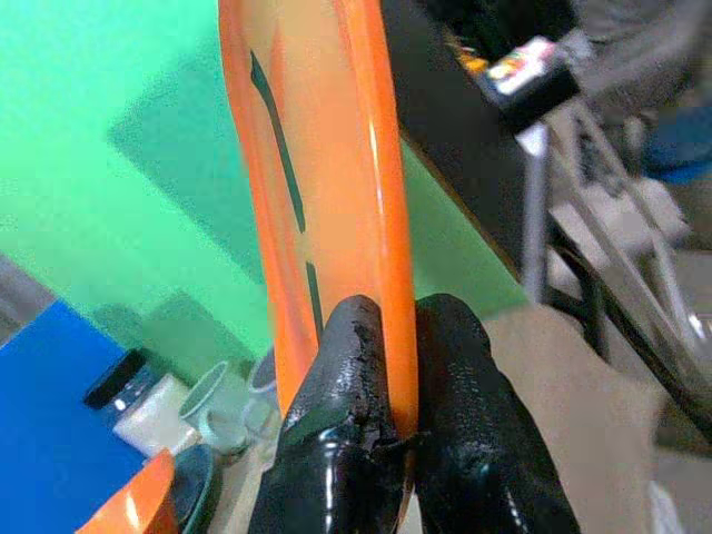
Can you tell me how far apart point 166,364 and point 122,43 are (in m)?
0.488

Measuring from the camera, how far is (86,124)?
1.388 feet

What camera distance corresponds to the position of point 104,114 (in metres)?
0.405

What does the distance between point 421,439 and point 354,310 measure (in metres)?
0.026

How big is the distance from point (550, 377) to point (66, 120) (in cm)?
48.1

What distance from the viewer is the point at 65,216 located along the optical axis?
54.8 centimetres

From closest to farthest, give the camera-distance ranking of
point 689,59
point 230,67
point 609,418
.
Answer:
point 230,67
point 609,418
point 689,59

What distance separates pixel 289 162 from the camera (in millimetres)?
171

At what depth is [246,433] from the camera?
51.4 centimetres

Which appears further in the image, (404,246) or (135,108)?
(135,108)

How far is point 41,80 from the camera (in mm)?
409

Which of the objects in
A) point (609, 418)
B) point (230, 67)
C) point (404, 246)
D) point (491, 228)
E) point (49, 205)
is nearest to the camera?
point (404, 246)

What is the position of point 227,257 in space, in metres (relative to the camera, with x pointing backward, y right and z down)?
(-0.465, -0.133, -0.005)

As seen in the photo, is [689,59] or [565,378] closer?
[565,378]

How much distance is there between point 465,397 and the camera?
0.206 feet

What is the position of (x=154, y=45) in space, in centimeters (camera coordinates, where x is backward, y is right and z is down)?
(-33.9, -15.3, -16.5)

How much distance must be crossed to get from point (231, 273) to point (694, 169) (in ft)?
3.054

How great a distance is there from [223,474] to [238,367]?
0.467 feet

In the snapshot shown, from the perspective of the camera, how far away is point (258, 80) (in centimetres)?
19.0

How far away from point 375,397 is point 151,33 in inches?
14.41

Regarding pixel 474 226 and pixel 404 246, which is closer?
pixel 404 246

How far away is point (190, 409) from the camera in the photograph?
527 millimetres

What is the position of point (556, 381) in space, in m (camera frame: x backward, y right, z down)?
(-0.305, 0.136, 0.080)
